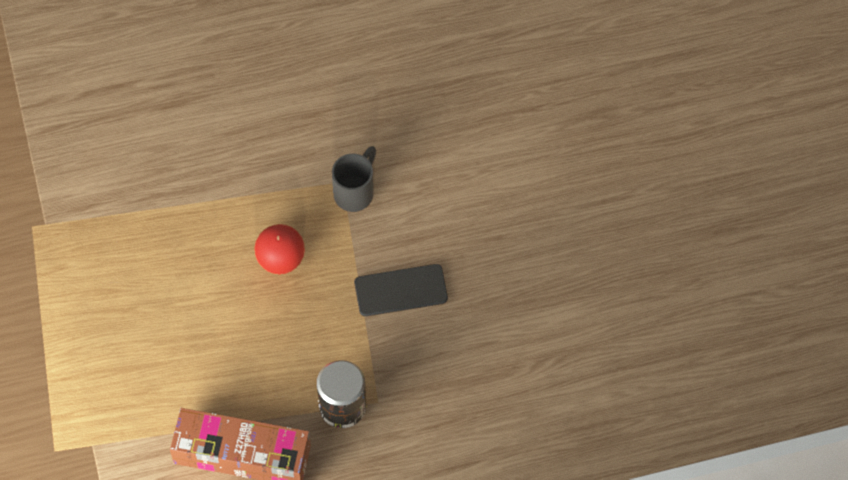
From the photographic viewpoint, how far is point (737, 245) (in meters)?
3.786

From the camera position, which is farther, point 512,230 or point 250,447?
point 512,230

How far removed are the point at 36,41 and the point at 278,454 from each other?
876 millimetres

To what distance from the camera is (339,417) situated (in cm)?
360.5

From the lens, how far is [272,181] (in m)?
3.831

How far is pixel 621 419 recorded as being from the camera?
3.661 meters

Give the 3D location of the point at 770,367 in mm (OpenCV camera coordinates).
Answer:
(549, 202, 3698)

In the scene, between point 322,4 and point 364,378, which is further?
point 322,4

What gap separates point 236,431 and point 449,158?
605 millimetres

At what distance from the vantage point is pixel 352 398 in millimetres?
3556

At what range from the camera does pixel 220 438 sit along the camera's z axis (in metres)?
3.574

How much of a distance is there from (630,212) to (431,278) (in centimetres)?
34.8

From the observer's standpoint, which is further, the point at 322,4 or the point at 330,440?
the point at 322,4

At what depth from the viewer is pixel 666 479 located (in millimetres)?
3316

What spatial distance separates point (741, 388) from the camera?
3.683 metres

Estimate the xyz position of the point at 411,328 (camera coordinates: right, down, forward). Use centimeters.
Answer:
(-2.0, 14.1, 372.4)

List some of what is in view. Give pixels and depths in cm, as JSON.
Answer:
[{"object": "can", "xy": [341, 393], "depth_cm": 355.9}, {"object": "phone", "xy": [400, 290], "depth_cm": 374.2}]

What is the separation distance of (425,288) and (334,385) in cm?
26.9
